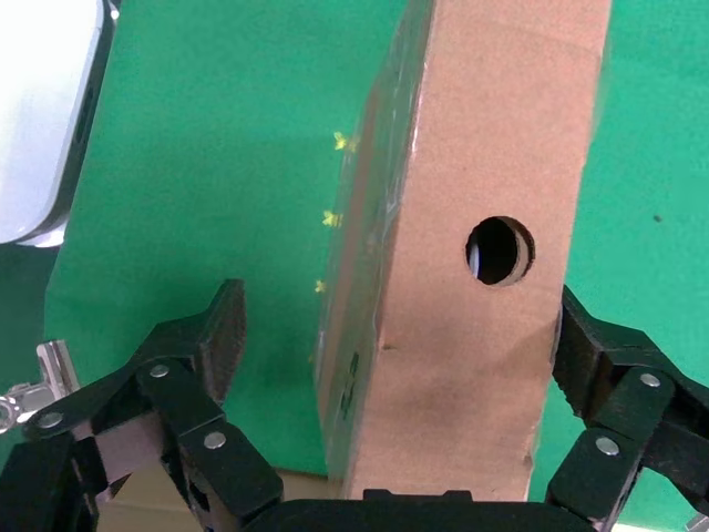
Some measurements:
How far from the camera would you say the spot at pixel (651, 289) is?

14.8 inches

Measure how far the spot at pixel (651, 289) and the spot at pixel (640, 69) are from each other.

6.9 inches

The spot at pixel (163, 313) vs the spot at pixel (593, 390): is the first one farther from the camera?

Yes

Who is nearer to the camera, the spot at pixel (67, 318) or the spot at pixel (507, 406)?

The spot at pixel (507, 406)

Is the camera more than 30 inches away from the spot at pixel (252, 48)?

No

